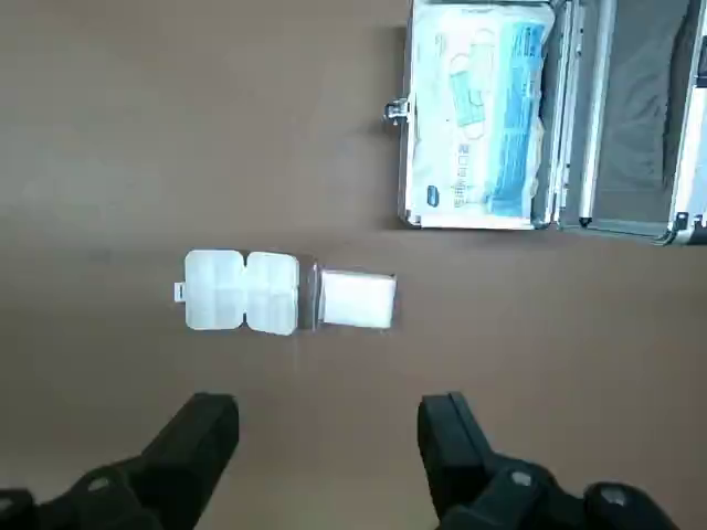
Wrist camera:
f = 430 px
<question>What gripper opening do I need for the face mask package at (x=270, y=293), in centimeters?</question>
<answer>11.1</answer>
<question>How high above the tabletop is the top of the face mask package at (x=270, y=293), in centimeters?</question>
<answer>2.7</answer>
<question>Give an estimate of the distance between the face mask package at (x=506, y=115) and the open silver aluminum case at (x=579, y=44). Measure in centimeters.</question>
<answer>9.3</answer>
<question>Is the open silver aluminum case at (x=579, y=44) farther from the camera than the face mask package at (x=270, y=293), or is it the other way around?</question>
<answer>face mask package</answer>
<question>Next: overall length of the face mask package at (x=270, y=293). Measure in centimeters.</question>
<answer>29.4</answer>
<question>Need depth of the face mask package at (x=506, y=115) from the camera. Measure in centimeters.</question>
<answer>47.0</answer>
